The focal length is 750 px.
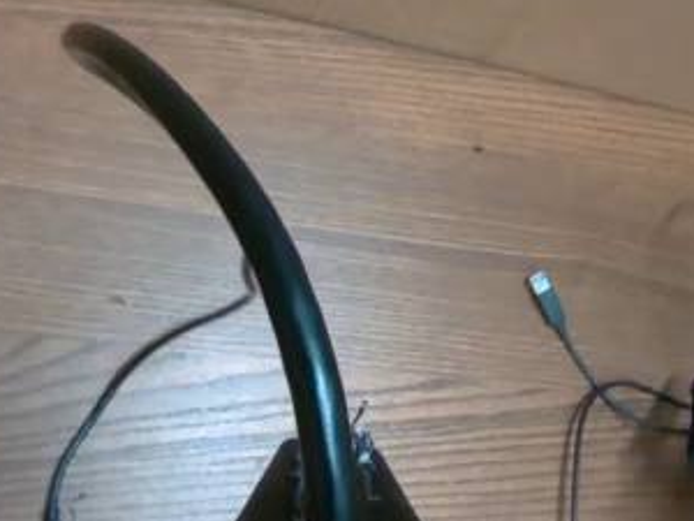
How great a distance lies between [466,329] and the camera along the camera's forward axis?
1.777ft

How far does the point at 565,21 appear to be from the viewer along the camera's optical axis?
558mm

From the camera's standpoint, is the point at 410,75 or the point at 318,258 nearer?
the point at 318,258

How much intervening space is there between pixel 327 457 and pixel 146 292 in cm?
40.9

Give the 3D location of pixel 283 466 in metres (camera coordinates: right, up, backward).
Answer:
(-0.007, -0.023, -0.085)

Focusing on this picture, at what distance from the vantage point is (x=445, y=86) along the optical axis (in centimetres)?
59.2

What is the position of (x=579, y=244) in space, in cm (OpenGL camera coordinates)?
(18.4, 1.3, -59.5)

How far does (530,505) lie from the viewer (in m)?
0.524

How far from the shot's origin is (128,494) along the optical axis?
0.441m

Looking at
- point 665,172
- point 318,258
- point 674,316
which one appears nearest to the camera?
point 318,258

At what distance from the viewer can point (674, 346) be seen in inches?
23.62

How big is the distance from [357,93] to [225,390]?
240 millimetres

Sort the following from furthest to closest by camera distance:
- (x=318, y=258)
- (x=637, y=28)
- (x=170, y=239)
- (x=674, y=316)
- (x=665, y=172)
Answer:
1. (x=665, y=172)
2. (x=674, y=316)
3. (x=637, y=28)
4. (x=318, y=258)
5. (x=170, y=239)

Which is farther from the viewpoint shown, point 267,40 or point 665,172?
point 665,172

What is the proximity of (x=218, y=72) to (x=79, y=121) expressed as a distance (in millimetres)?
103

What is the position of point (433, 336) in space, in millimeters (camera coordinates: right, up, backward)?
(61, -53, -532)

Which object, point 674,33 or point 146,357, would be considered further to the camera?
point 674,33

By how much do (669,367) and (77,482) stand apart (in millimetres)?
438

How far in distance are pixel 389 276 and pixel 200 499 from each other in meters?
0.192

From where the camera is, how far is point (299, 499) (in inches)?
3.06

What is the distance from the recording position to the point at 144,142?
49.6 centimetres

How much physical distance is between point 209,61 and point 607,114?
13.49 inches

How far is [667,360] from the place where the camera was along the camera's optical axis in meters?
0.595
